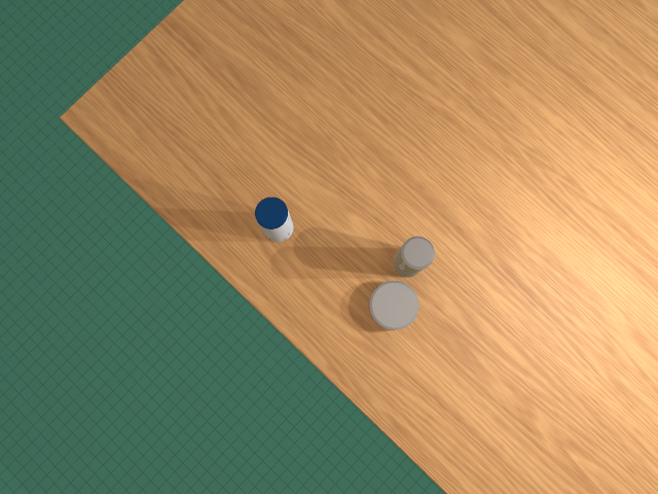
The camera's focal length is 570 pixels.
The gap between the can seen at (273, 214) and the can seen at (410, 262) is 7.4 inches.
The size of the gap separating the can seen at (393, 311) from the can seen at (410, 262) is 0.5 inches.
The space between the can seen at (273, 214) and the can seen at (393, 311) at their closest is 7.0 inches.
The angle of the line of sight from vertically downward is 9°.
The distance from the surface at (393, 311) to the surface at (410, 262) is 4.9 inches.
